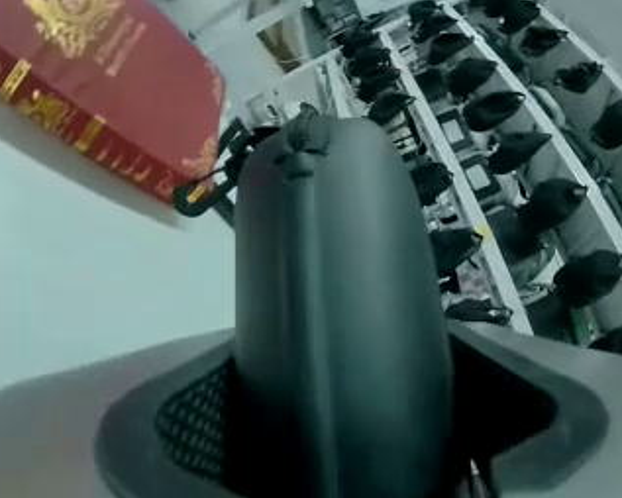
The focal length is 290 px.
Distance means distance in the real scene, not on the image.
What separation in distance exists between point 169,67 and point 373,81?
1267 millimetres

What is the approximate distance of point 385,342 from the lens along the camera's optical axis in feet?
0.256

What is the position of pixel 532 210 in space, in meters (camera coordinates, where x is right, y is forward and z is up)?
(0.735, 0.825, 0.099)

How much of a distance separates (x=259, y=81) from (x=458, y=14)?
154.7 centimetres

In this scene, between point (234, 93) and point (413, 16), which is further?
point (234, 93)

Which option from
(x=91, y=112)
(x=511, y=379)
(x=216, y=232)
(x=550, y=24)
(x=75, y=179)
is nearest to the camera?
(x=511, y=379)

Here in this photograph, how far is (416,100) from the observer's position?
118.4cm

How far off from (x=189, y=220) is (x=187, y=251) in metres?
0.033

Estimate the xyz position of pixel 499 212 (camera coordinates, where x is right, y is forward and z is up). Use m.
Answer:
(0.775, 1.075, 0.125)

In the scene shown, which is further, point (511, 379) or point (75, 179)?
point (75, 179)

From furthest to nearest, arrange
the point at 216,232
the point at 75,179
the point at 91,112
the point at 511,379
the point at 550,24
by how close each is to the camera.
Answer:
the point at 550,24, the point at 216,232, the point at 75,179, the point at 91,112, the point at 511,379

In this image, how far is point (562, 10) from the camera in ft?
4.851

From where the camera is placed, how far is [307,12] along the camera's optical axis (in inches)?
138.84

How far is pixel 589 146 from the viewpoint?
0.911 metres

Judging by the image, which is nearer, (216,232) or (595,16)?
(216,232)

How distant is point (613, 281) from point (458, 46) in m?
1.207

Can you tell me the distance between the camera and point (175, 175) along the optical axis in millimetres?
224

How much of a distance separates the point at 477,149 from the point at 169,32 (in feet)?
4.586

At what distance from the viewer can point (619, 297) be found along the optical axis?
0.842 m

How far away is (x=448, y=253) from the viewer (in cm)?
91.5

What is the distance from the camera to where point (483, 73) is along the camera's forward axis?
100.7cm

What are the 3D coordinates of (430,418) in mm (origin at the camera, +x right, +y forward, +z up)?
(33, 81, -52)

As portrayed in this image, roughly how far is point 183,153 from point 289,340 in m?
0.206
